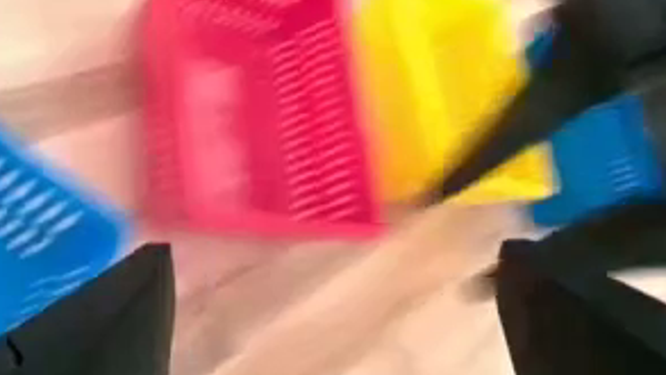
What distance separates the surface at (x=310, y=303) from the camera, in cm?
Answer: around 40.7 cm
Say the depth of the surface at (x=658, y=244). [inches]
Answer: around 9.3 in
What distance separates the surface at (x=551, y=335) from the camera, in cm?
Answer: around 9.3 cm
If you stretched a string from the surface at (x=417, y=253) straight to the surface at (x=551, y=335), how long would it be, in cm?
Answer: around 39.1 cm
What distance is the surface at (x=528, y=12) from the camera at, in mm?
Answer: around 710 mm
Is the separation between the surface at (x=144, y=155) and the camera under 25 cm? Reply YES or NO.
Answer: NO
